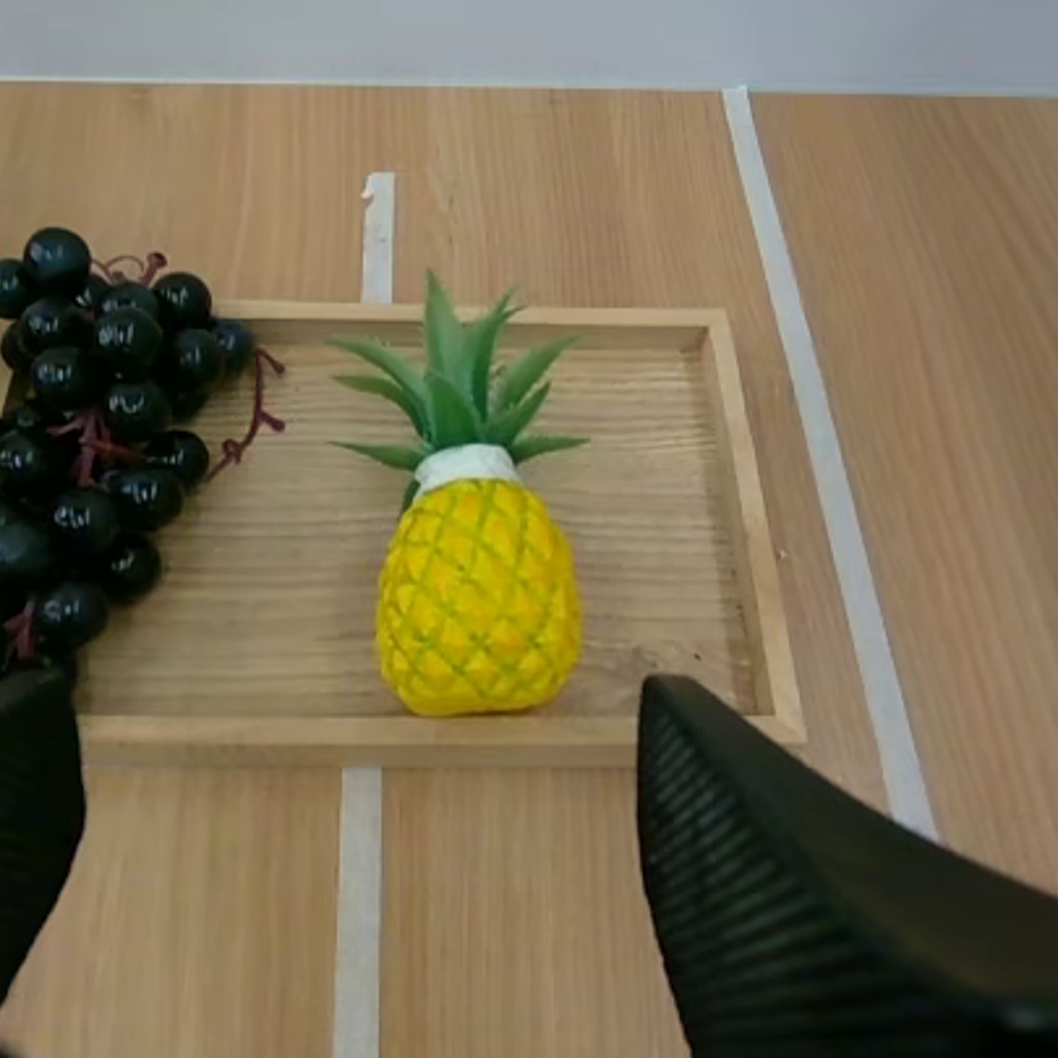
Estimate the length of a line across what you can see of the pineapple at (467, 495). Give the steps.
Actual size ≈ 12.1 cm
Edges: (453, 310), (484, 711)
Apparent size = sqrt((484 - 453)^2 + (711 - 310)^2) = 402 px
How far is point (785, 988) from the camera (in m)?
0.07
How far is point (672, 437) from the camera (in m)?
0.36
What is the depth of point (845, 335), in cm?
40.1
